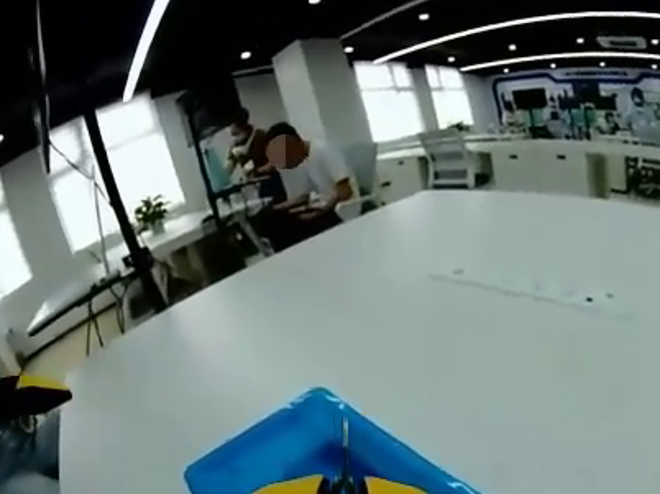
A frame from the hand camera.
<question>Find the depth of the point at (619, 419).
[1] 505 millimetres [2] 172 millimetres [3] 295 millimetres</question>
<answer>[2]</answer>
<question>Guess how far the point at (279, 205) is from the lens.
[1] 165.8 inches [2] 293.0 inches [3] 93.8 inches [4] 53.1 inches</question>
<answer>[3]</answer>
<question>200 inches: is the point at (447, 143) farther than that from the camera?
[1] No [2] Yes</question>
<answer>[1]</answer>
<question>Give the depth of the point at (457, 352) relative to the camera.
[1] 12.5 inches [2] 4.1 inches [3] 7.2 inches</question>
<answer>[1]</answer>
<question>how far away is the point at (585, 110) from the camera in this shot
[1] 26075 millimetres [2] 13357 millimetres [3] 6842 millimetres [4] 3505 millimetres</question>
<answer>[4]</answer>
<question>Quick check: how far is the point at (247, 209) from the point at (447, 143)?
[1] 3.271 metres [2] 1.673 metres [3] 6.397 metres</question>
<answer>[2]</answer>
